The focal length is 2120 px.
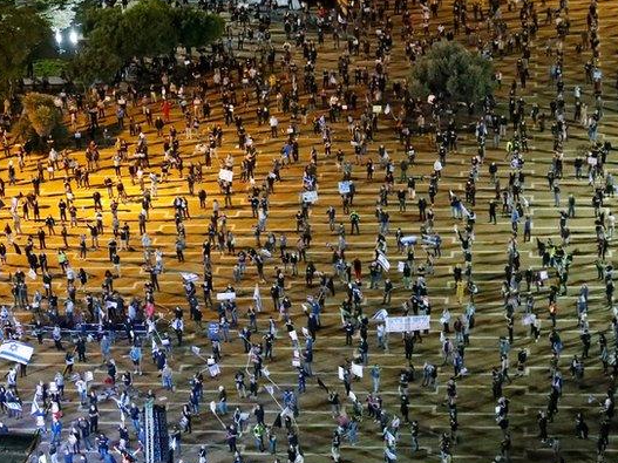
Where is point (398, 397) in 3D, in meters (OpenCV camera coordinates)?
(3.10, 5.79, 73.97)

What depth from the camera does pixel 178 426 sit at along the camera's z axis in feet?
239

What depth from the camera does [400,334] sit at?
78.1 m

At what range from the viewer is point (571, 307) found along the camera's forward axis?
79518 millimetres

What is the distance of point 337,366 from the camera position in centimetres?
7625

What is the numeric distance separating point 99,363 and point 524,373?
15.5 m

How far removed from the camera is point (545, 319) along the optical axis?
7867cm

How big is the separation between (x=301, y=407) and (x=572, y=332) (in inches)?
430

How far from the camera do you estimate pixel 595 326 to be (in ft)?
256

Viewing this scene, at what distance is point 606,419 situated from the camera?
234 ft

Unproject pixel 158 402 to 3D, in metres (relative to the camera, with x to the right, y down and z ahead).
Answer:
(-5.29, 6.04, 74.64)

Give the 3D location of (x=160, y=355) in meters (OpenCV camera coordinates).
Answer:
(-5.34, 4.46, 75.86)

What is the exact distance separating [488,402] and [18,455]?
759 inches

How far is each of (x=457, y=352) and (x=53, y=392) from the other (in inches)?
571

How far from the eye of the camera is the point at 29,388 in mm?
76001

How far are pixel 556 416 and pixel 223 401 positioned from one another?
11.5 metres

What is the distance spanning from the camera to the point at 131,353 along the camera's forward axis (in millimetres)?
77067

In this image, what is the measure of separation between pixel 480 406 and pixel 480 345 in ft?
14.7
